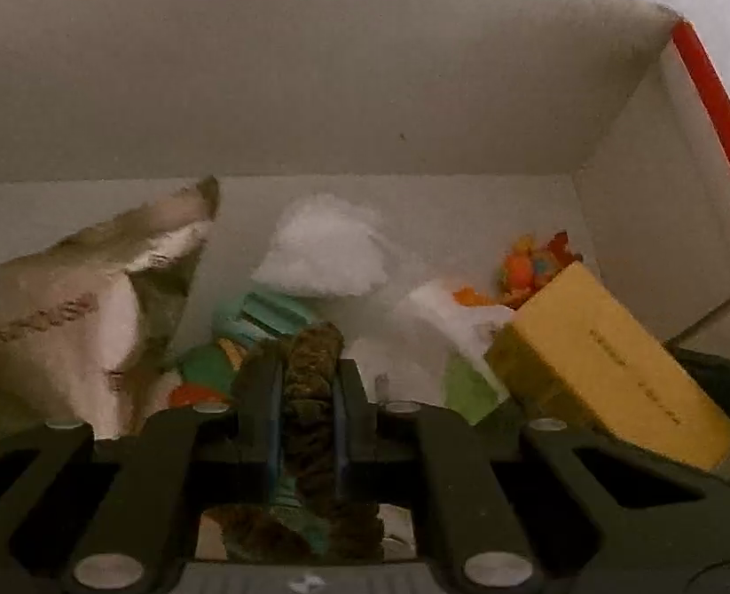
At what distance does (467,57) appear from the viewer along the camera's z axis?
0.224 metres

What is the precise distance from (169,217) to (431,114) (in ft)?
0.368

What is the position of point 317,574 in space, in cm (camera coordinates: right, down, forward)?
(-0.4, 2.8, 6.1)

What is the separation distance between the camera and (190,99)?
0.734ft

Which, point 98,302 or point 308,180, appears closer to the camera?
point 98,302

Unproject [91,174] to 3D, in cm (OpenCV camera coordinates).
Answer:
(-11.0, -4.8, 25.0)

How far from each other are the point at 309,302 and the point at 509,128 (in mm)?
111

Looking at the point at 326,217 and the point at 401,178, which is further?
the point at 401,178

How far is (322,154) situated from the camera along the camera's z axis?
0.870 feet

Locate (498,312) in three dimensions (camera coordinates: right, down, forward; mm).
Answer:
(43, 6, 211)

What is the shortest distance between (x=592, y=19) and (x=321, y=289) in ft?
0.446

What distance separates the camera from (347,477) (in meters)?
0.099

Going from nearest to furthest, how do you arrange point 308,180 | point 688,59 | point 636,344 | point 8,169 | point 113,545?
point 113,545 → point 636,344 → point 688,59 → point 8,169 → point 308,180

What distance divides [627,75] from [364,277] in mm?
132

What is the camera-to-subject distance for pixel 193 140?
0.802ft

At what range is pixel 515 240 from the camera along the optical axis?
28.5 centimetres

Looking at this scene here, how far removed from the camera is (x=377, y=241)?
0.814 feet

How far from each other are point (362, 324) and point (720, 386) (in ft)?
0.397

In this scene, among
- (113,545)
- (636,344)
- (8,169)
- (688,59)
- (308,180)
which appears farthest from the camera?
(308,180)

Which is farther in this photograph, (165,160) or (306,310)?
(165,160)

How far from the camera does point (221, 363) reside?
0.201 meters

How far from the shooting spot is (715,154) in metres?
0.206

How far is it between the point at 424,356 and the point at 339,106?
98 mm
